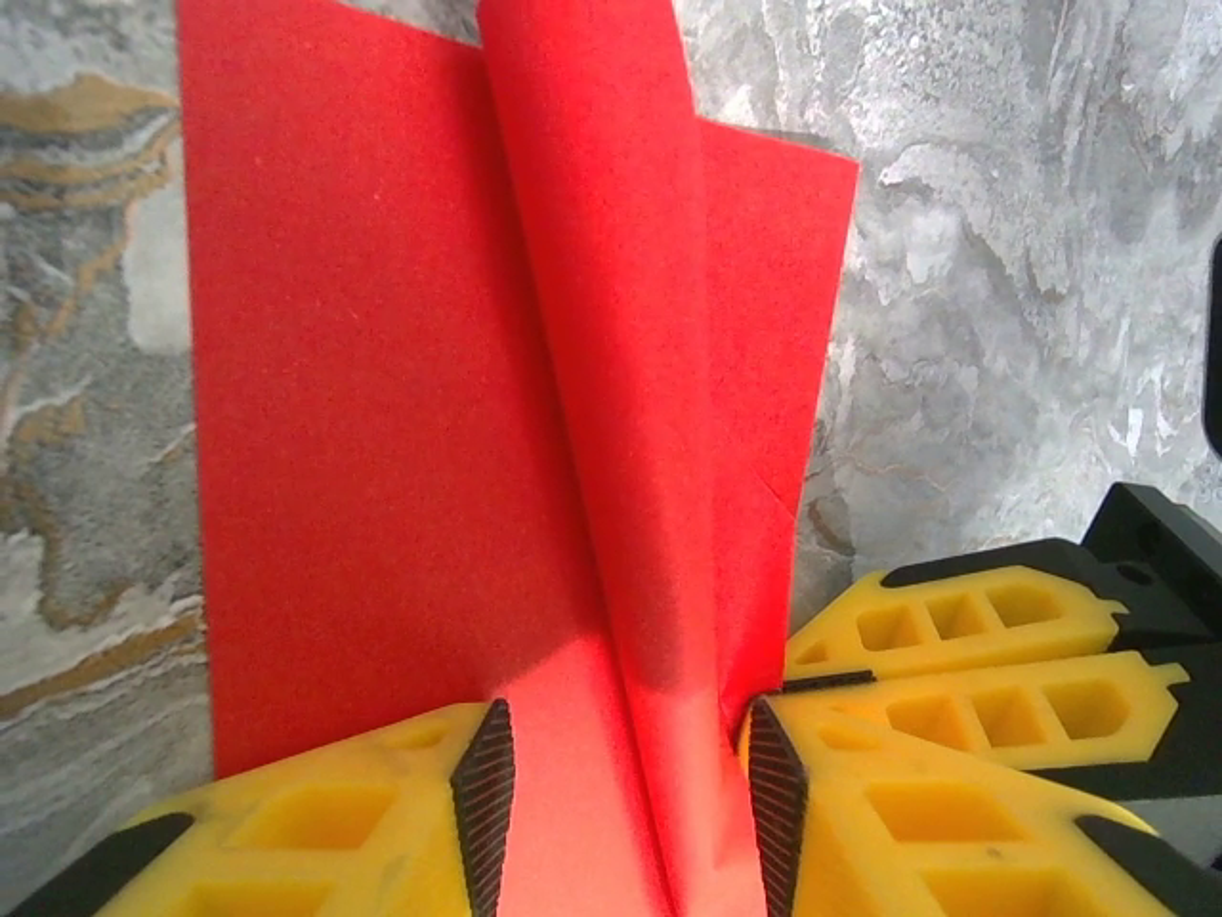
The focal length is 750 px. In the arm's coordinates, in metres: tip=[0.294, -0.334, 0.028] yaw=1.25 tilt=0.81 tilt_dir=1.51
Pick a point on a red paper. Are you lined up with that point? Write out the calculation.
Red paper: at (510, 335)
Spot straight below the gripper: (563, 700)
Gap right in the image ~ -0.006 m
Gap up in the image ~ 0.050 m
Image right, in the arm's axes = (cos(yaw), sin(yaw)) = (cos(1.25), sin(1.25)) = (0.315, 0.949)
Image up, in the arm's axes = (-sin(yaw), cos(yaw)) = (-0.949, 0.315)
Move = gap right * image right + gap up * image up = -0.006 * (0.315, 0.949) + 0.050 * (-0.949, 0.315) = (-0.049, 0.010) m
New position = tip + move = (0.294, -0.334) + (-0.049, 0.010) = (0.245, -0.324) m
Length of the move = sqrt((-0.049)**2 + 0.010**2) = 0.050 m
Lined up (within 0.02 m)? 0.050 >= 0.02, so no
